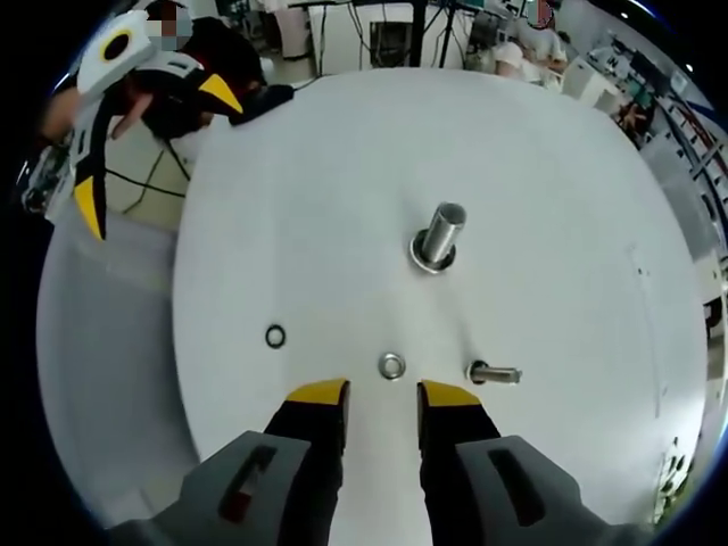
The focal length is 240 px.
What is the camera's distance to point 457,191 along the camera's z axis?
21.3 cm

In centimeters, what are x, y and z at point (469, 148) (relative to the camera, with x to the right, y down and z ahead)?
(11.2, -15.0, 23.5)

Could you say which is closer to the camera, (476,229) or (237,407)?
(237,407)

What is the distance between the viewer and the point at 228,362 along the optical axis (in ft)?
0.535

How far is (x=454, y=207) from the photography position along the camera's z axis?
0.129m

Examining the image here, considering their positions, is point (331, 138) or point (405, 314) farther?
point (331, 138)

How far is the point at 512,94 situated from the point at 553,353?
453 millimetres

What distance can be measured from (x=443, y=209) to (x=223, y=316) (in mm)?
187

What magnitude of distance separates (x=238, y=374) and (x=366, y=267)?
13.6 cm

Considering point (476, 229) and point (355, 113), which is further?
point (355, 113)

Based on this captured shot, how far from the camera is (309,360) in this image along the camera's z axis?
0.165m

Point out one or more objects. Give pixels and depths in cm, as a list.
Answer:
- washer (391, 366): 16.3 cm

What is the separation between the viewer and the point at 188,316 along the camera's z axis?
0.176m

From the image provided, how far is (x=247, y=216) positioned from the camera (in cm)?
20.8

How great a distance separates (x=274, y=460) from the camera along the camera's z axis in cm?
4.9

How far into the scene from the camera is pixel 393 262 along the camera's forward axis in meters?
0.189

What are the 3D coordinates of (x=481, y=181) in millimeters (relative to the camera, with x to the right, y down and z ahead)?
(113, -100, 218)

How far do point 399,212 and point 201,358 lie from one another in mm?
218
